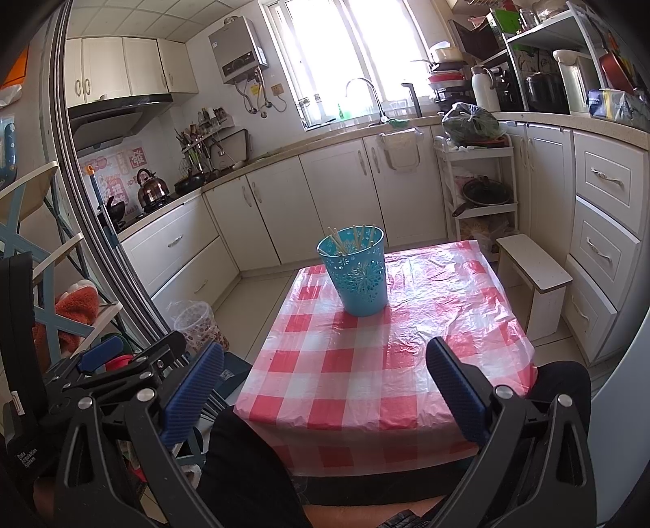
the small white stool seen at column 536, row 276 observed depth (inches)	24
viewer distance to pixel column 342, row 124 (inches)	64
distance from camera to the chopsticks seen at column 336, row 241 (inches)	21
